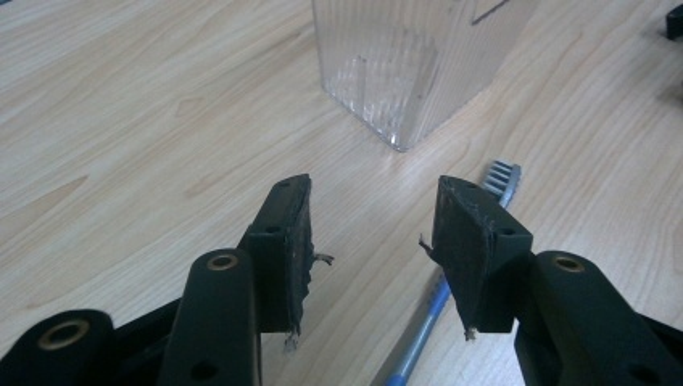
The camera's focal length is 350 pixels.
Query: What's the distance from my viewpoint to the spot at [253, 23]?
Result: Its depth is about 27.6 centimetres.
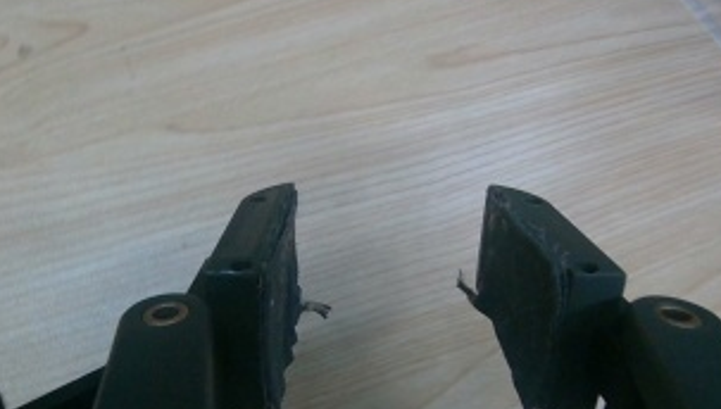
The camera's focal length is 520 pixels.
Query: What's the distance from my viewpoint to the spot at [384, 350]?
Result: Its depth is about 13.5 centimetres.
